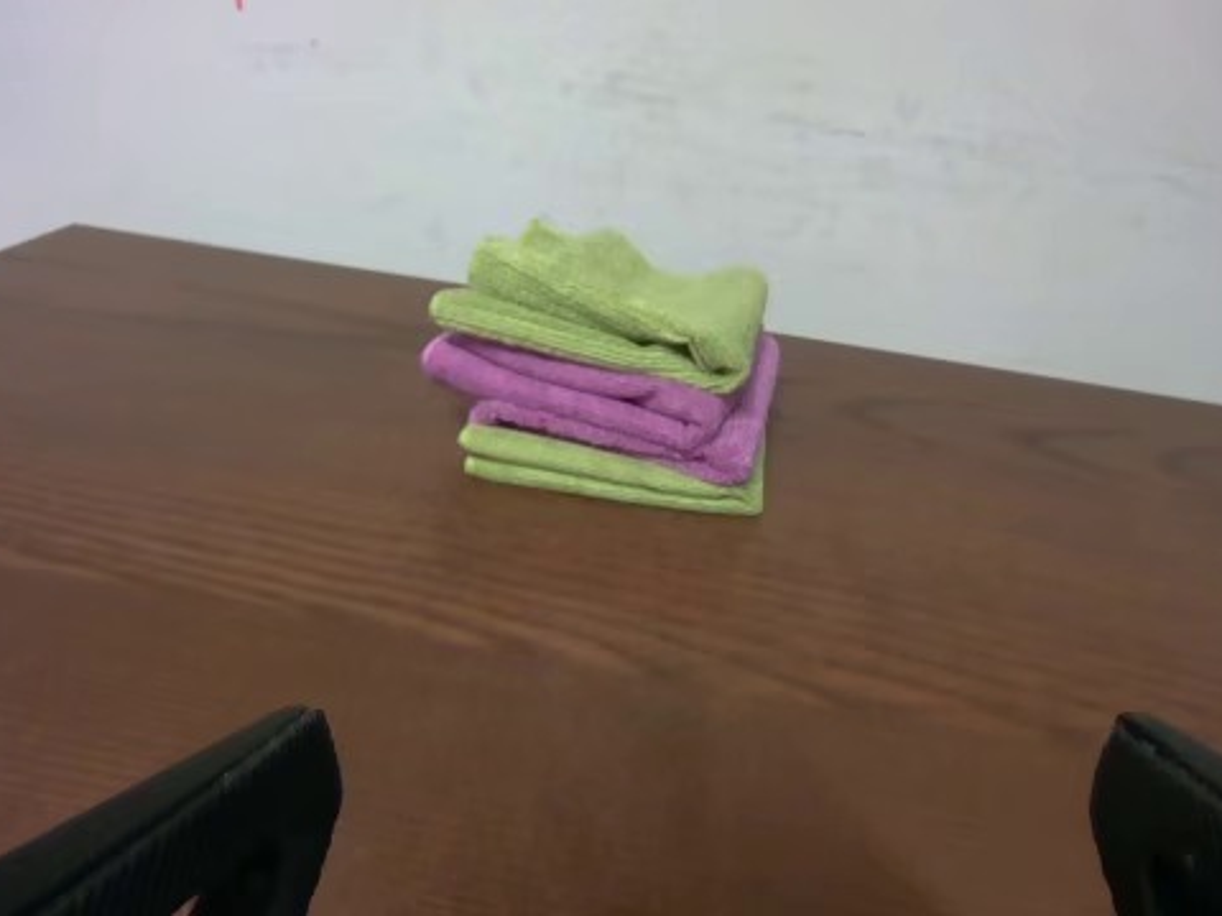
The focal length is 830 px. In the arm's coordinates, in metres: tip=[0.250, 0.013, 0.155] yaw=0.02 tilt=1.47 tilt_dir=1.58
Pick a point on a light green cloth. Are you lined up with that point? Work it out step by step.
Light green cloth: at (567, 299)
Going straight down, the gripper lands: below the image
Gap right in the image ≈ -0.058 m
Gap up in the image ≈ 0.307 m
Image right, in the arm's axes = (cos(yaw), sin(yaw)) = (cos(0.02), sin(0.02)) = (1.000, 0.020)
Image up, in the arm's axes = (-sin(yaw), cos(yaw)) = (-0.020, 1.000)
Move = gap right × image right + gap up × image up = -0.058 × (1.000, 0.020) + 0.307 × (-0.020, 1.000) = (-0.064, 0.306) m
Target = tip + move = (0.250, 0.013) + (-0.064, 0.306) = (0.186, 0.319) m
Distance to move = √((-0.064)² + 0.306²) = 0.313 m
Lined up (within 0.02 m)? 0.313 ≥ 0.02, so no
